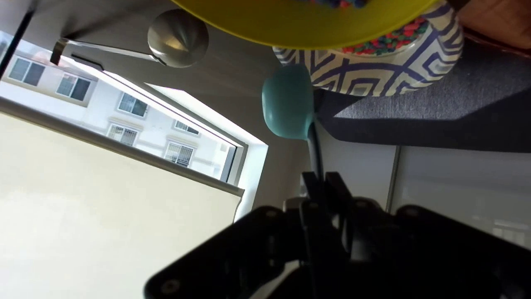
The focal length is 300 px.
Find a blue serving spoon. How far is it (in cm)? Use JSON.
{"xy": [288, 104], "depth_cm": 18.7}
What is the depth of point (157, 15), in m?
0.37
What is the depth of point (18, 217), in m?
0.99
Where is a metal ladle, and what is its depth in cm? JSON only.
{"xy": [179, 37], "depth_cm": 34.1}
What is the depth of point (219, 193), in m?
1.63
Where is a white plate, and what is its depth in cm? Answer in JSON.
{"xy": [361, 79], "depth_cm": 33.8}
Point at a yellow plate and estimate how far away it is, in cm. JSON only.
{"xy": [290, 29], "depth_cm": 21.9}
